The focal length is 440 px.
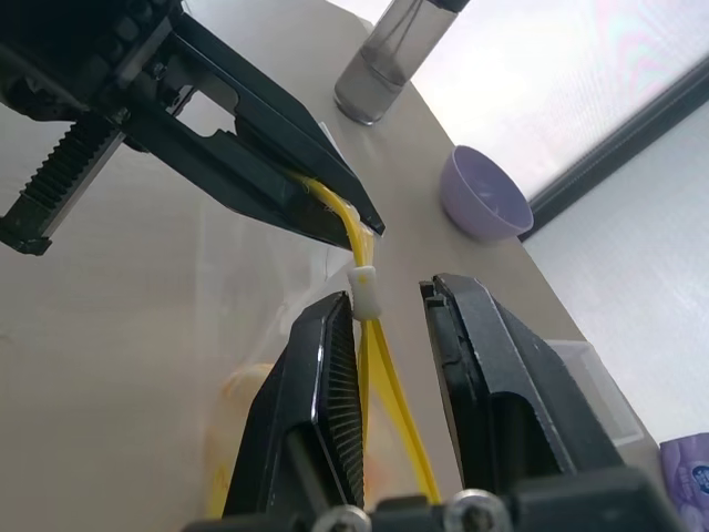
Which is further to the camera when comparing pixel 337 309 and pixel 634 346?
pixel 634 346

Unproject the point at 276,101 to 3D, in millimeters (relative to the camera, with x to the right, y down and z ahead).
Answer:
(-20, -43, 115)

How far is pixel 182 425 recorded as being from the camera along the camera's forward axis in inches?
8.37

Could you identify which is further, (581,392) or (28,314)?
(28,314)

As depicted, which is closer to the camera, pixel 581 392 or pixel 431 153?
pixel 581 392

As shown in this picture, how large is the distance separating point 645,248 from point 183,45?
0.840 metres

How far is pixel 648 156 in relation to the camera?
75.3cm

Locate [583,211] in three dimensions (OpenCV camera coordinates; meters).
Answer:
(0.436, -0.100, 0.817)

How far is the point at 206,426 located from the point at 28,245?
131mm

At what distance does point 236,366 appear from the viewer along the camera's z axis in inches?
9.83

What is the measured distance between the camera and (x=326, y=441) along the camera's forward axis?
0.063 metres

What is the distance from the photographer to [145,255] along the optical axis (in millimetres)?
256

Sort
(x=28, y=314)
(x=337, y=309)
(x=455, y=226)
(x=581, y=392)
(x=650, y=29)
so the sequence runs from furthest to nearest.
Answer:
(x=650, y=29)
(x=455, y=226)
(x=28, y=314)
(x=337, y=309)
(x=581, y=392)

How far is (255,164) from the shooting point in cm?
11.2

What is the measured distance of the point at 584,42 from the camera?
793mm

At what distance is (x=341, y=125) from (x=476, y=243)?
0.227m

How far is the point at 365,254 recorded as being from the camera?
0.353ft

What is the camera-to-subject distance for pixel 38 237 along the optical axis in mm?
126

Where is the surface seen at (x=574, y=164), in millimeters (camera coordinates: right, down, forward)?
(420, -189, 819)

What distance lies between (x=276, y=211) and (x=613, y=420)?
0.474 meters

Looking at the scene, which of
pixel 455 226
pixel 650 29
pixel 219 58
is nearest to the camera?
pixel 219 58

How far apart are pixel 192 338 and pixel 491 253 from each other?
0.432 m

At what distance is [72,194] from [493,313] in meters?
0.120
